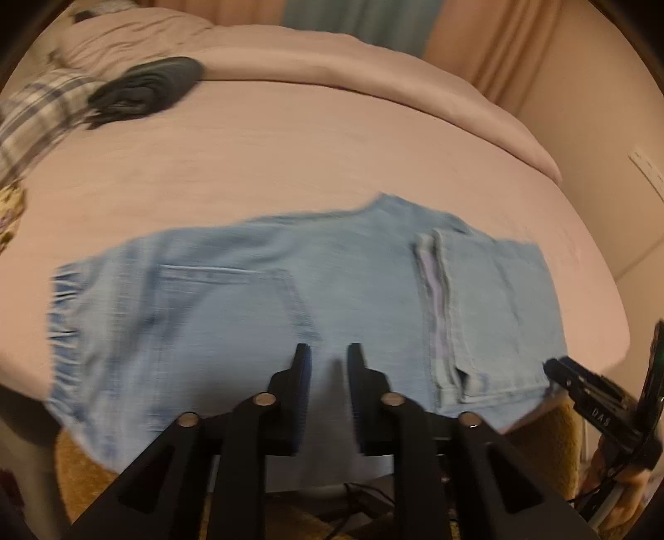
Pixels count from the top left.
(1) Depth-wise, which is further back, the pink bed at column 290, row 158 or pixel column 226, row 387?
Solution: pink bed at column 290, row 158
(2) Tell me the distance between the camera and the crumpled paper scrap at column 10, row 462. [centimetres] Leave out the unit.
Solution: Crumpled paper scrap not visible
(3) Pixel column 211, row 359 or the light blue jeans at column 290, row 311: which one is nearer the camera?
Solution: pixel column 211, row 359
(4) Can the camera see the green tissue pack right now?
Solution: No
